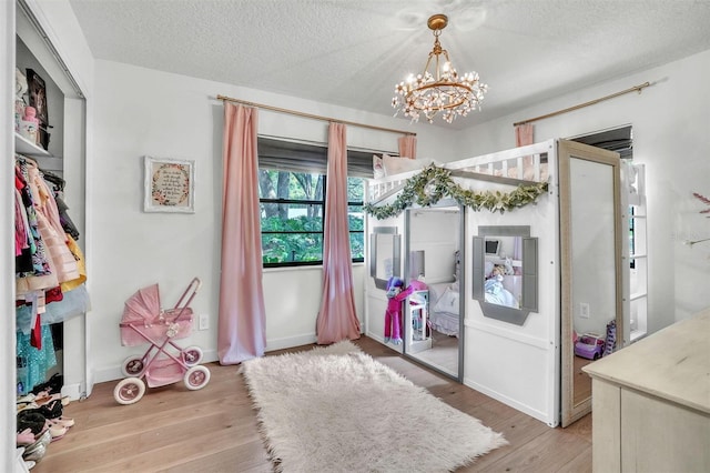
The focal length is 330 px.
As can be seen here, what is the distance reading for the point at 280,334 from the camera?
138 inches

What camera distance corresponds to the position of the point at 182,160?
9.93 ft

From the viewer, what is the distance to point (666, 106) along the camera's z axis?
111 inches

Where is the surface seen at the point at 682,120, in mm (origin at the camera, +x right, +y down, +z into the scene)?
(2693, -952, 2725)

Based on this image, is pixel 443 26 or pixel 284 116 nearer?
pixel 443 26

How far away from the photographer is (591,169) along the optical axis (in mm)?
2361

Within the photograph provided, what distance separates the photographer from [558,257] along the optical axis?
2125mm

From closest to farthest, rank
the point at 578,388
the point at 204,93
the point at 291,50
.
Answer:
the point at 578,388 → the point at 291,50 → the point at 204,93

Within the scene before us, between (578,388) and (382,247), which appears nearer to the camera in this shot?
(578,388)

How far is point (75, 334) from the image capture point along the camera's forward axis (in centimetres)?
246

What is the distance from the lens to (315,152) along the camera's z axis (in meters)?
3.63

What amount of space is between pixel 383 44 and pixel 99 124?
241 cm

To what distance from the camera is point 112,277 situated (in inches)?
110

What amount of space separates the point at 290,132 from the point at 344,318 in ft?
6.87

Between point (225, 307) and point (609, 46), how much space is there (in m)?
3.83

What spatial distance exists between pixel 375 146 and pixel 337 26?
180cm

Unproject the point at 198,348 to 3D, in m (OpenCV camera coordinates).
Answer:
(-1.43, 1.01, 3.02)

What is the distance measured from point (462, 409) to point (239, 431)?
1.50m

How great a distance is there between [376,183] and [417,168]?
1.61 ft

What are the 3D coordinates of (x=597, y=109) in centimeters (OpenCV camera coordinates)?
(238, -125, 325)

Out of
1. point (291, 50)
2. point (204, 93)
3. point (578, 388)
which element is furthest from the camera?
point (204, 93)

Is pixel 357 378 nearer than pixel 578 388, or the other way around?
pixel 578 388

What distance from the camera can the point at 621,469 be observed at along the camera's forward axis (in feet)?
3.34
